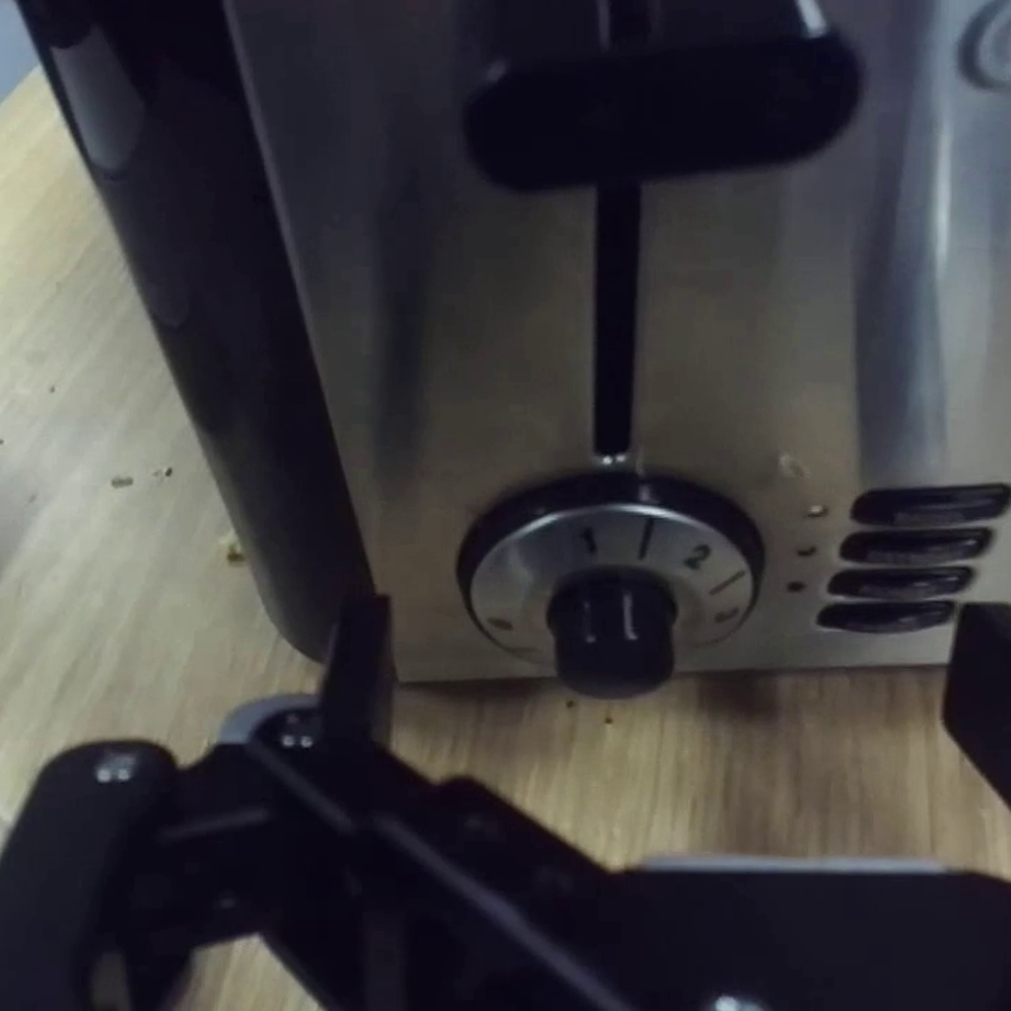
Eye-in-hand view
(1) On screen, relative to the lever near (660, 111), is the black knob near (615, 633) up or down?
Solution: Down
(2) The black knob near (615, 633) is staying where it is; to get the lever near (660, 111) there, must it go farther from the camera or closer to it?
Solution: Farther
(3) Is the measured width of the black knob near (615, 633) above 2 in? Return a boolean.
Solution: False
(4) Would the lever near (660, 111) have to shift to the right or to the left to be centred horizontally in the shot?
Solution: Left
